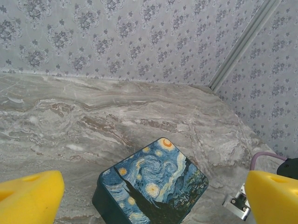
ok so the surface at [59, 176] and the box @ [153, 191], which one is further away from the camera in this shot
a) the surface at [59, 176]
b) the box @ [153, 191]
b)
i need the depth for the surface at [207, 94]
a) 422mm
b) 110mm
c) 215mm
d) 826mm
d)
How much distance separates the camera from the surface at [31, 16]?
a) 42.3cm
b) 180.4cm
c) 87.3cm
a)
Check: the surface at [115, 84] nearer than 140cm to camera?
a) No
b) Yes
b)
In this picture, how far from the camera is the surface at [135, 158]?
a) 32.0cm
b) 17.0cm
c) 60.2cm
a)
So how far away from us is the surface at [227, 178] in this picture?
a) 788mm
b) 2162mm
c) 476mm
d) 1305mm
c)
